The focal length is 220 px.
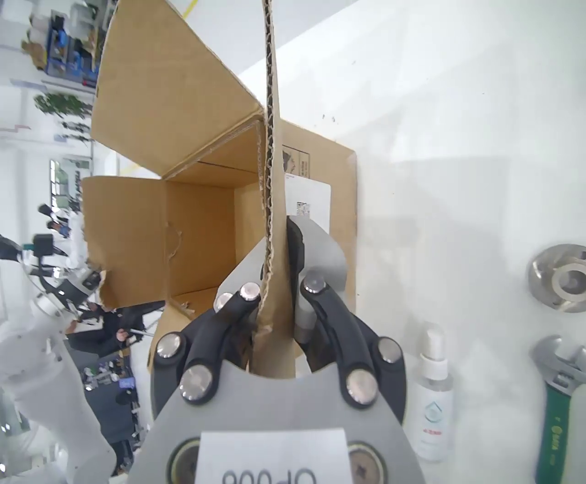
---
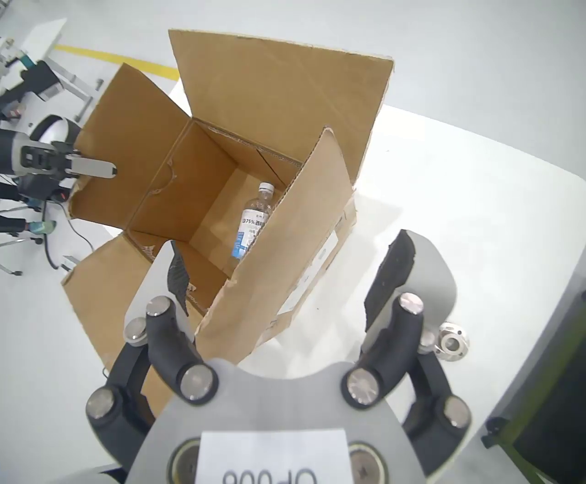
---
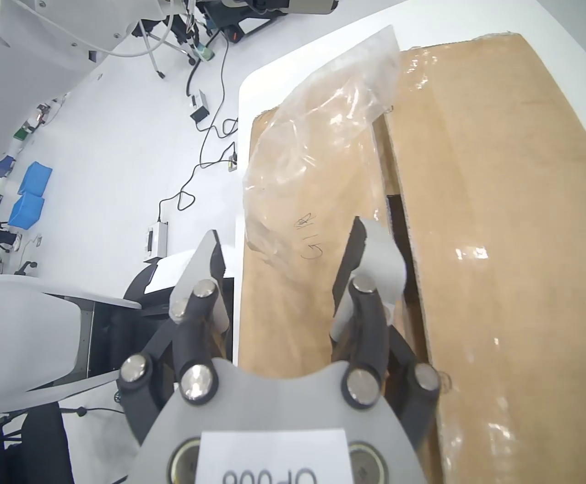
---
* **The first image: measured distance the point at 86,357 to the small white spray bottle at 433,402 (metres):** 5.68
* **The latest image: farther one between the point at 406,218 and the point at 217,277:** point at 406,218
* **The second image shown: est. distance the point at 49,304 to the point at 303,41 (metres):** 2.64
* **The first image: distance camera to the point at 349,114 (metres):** 0.30
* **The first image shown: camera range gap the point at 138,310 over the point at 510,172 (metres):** 1.90
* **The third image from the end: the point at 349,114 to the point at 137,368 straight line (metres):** 5.48
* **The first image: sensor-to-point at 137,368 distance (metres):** 4.03
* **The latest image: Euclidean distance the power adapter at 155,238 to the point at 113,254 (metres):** 0.53
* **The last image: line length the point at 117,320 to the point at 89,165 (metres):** 2.27
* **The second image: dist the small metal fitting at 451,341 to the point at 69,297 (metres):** 0.57
